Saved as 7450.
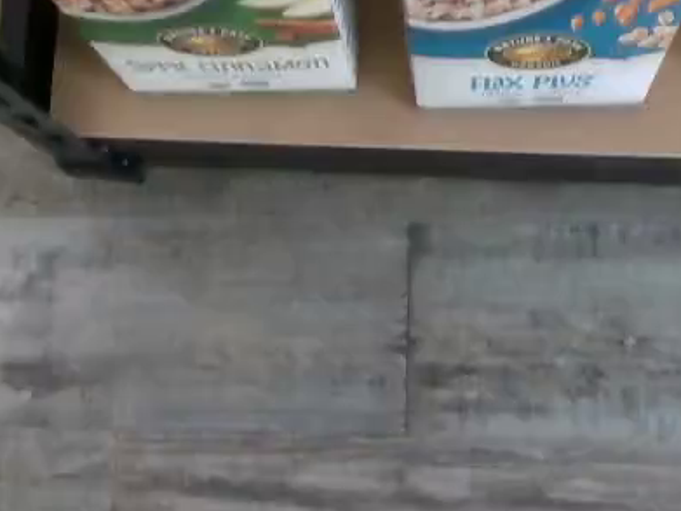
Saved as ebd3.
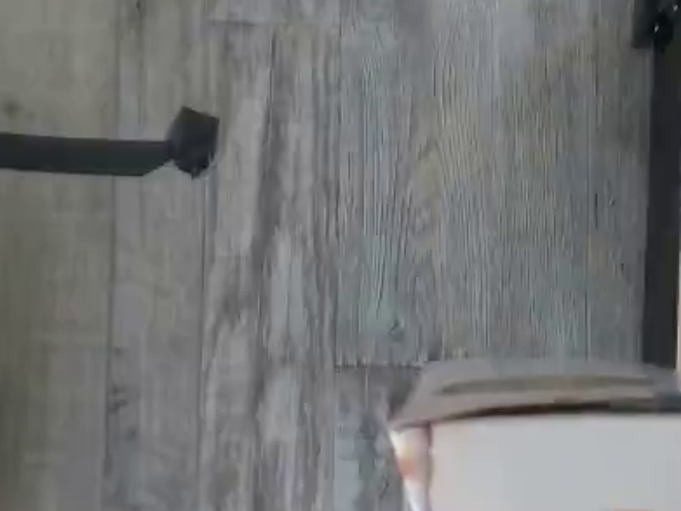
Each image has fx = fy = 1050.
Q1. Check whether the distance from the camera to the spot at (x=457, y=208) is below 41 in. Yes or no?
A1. Yes

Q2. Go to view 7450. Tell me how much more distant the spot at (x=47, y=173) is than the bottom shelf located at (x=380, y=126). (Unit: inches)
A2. About 4.1 in.

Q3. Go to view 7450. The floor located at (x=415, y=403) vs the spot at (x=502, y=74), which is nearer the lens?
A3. The spot at (x=502, y=74) is closer.

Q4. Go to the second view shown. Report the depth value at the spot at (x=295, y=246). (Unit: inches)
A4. The camera is 21.9 in from the spot at (x=295, y=246).

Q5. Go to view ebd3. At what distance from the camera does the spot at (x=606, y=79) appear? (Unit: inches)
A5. Roughly 21.8 in from the viewpoint.

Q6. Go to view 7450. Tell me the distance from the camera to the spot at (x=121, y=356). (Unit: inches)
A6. That's 26.5 in.

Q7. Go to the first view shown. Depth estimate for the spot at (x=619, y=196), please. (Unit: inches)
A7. Its depth is about 25.6 in.

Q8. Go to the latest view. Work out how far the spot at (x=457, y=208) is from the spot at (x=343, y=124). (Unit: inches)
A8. My estimate is 2.9 in.

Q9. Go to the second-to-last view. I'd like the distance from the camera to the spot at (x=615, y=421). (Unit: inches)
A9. It's about 24.7 in away.

